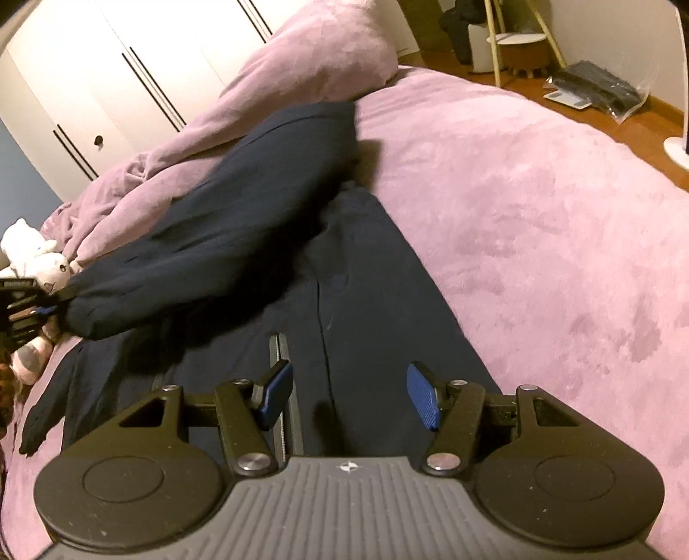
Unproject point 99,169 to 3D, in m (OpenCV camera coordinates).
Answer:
(-1.871, -0.928, 1.735)

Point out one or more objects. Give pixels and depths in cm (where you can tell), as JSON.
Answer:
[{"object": "bunched pink duvet", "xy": [301, 82], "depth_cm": 51.8}, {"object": "pink bed", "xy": [538, 206], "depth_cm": 21.0}, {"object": "dark navy zip jacket", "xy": [353, 266], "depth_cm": 24.2}, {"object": "stool", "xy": [517, 47], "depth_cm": 127.2}, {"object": "sleeve", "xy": [224, 233]}]

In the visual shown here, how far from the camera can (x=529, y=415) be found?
0.226ft

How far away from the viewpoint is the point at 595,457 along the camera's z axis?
0.046 meters

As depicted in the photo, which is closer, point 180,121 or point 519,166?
point 519,166

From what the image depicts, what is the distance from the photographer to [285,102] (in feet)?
1.807

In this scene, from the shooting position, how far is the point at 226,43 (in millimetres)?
1475

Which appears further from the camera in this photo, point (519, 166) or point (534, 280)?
point (519, 166)

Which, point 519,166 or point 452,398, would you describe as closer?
point 452,398

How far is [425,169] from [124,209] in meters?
0.728

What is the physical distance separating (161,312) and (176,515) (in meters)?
0.242

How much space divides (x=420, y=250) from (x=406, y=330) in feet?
0.268

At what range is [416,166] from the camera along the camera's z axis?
32.7 centimetres

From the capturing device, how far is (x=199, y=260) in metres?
0.243

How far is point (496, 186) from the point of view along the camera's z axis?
0.809 ft

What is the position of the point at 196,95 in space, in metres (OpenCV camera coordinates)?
(-1.015, -1.316, 1.666)

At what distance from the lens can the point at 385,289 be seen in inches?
8.53

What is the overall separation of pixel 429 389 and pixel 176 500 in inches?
3.14
